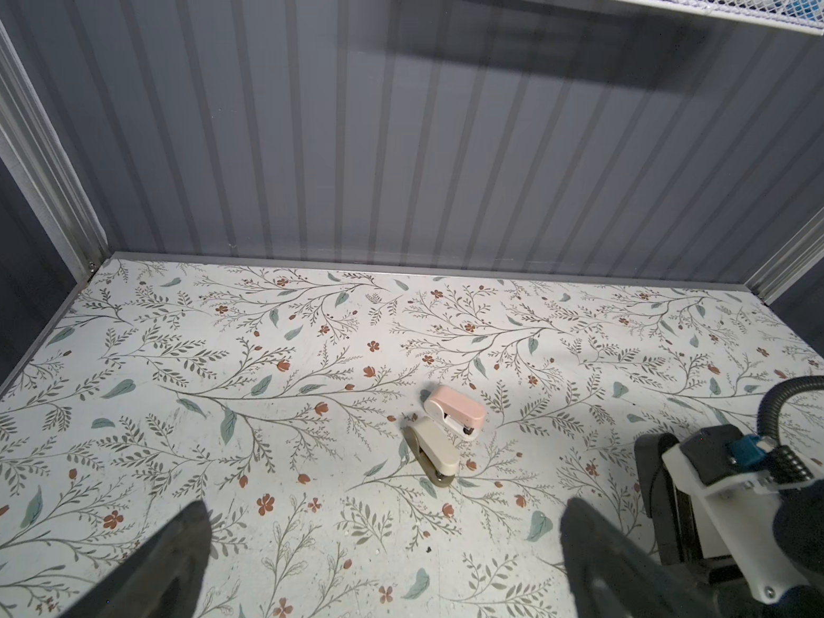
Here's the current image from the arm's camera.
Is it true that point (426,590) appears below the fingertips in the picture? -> yes
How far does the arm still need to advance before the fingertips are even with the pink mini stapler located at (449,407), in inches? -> 9.5 in
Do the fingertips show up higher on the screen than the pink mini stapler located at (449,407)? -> no
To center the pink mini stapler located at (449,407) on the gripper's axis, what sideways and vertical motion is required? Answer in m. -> right 0.074 m and down 0.169 m
